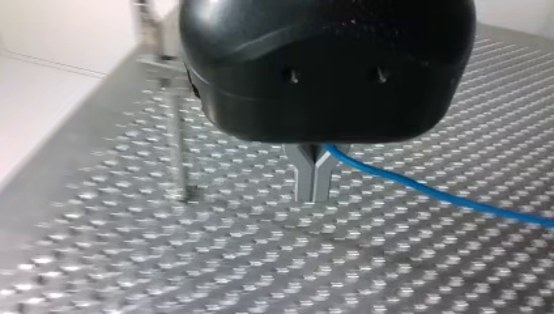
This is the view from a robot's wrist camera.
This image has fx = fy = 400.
Is point (315, 60) out past 20 centimetres from the camera? True or false? False
What's the camera's distance to point (319, 183) (centimetres)? Reply in plain English. Somewhere near 16.0 centimetres.
distance from camera to point (506, 225) (centimetres)? Reply in plain English. That's 35.2 centimetres.
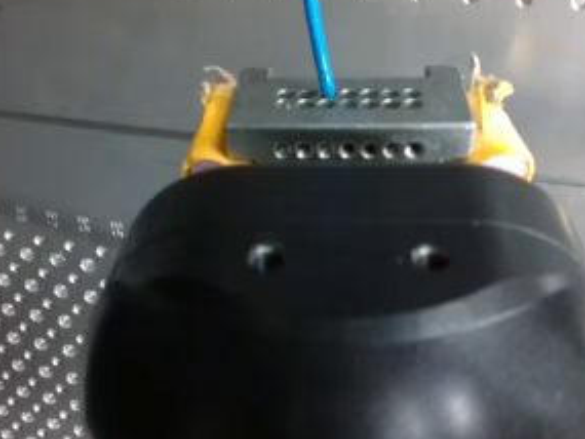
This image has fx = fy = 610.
Is point (540, 171) out past 50 centimetres from the camera? True or false? False
What's the camera's distance to the connector at pixel (349, 138) (centimetres)? Reply in plain English. Somewhere near 11.8 centimetres.
distance from camera to point (499, 138) (centimetres)? Reply in plain English. That's 12.3 centimetres.
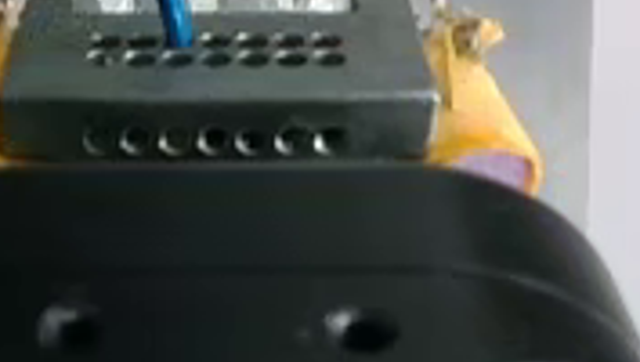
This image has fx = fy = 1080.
Is point (142, 92) out past 24 centimetres from the camera? True or false? False
What's the camera's distance to the dark grey connector at pixel (218, 117) (centimetres)? Reply in plain English. Somewhere near 11.9 centimetres.
distance from camera to point (399, 103) (centimetres)? Reply in plain English. That's 12.2 centimetres.
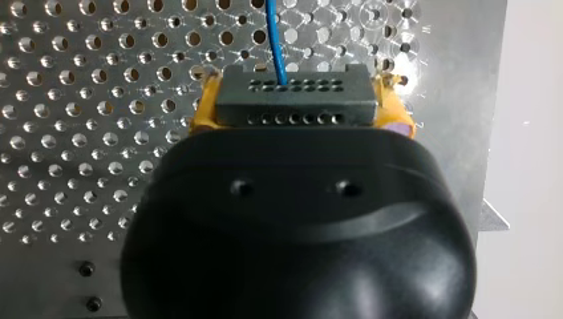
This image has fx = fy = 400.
Is the perforated metal table at pixel (80, 133) out past 20 centimetres from the camera? True or false? True
What's the camera's distance to point (134, 28) (centimetres)? Reply in plain English. Somewhere near 24.1 centimetres.
distance from camera to the dark connector at pixel (295, 96) (centimetres)? Reply in plain English. That's 12.2 centimetres.
